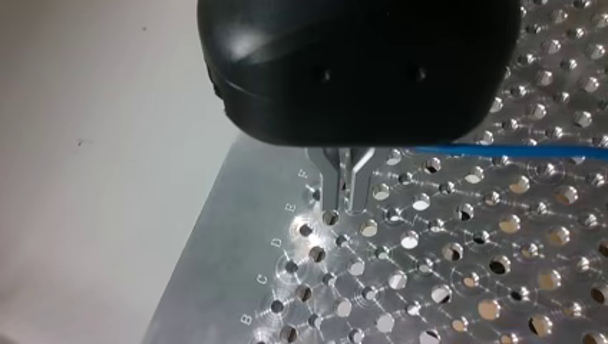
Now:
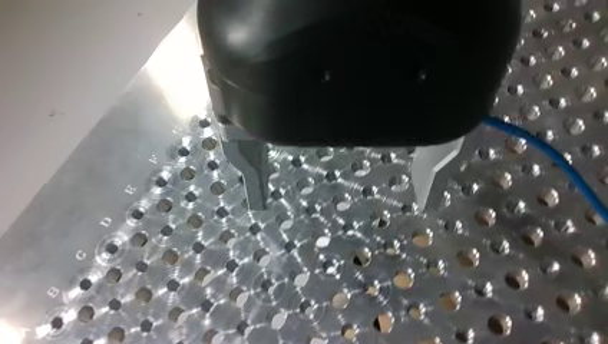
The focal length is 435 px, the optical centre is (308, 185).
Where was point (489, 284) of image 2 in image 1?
out of view
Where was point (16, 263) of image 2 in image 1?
[198, 297]
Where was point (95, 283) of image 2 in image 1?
[286, 303]
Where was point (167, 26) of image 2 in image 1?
[174, 36]
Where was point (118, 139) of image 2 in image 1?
[259, 160]
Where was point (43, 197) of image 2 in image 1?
[203, 229]
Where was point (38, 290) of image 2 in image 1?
[230, 320]
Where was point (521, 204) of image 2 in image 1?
out of view
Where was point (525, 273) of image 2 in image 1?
out of view
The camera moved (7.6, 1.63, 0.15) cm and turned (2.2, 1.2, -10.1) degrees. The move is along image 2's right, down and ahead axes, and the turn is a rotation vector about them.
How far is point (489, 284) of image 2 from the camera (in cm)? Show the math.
Match in image 1: out of view, so can't triangulate
Depth by eye ≈ 17.9 cm
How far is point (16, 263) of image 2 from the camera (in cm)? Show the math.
Match in image 1: (198, 297)
Lens distortion: small
Corrected for the turn = (198, 297) rotated by (-2.2, -1.2, 10.1) degrees = (167, 293)
Disparity in x = 167 - 16 = 151 px
Pixels from centre = 167 - 308 = -141 px
Depth = (focal length · move right - pixels from centre · move ahead) / disparity = (435 · 7.6 - (-141) · 0.15) / 151 = (3306 - (-21.15)) / 151 = 3327.15 / 151 = 22.0 cm
